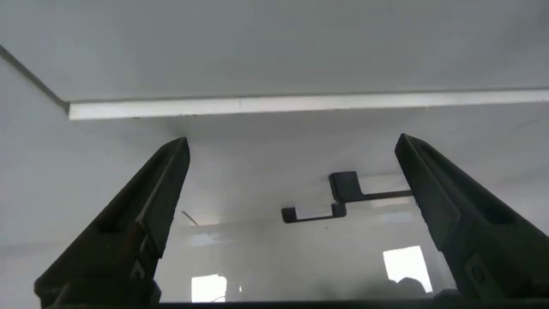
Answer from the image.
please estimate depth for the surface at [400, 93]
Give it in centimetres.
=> Its depth is about 13.9 centimetres.
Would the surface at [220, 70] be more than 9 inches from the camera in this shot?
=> No
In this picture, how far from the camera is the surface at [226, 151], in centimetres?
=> Its depth is about 16.2 centimetres.
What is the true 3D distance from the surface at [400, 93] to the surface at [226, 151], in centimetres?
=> Roughly 9.8 centimetres.
